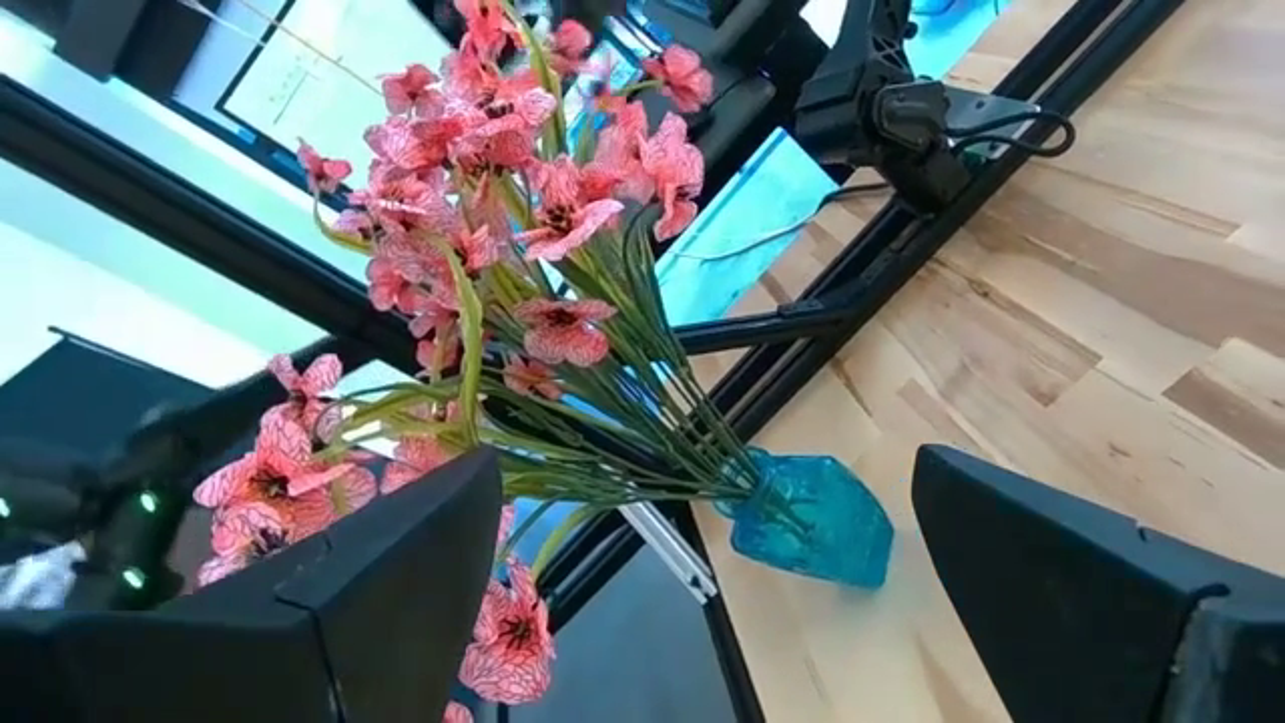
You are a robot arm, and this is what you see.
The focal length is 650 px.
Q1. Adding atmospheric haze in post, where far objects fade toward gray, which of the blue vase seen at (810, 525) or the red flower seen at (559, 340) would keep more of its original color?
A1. The red flower.

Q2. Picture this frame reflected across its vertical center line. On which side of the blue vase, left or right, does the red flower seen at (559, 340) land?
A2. Right.

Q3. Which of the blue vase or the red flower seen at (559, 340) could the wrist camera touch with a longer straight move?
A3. The blue vase.

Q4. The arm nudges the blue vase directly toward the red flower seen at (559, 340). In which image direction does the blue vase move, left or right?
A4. Left.

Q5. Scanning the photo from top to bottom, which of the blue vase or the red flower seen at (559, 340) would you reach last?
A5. The blue vase.

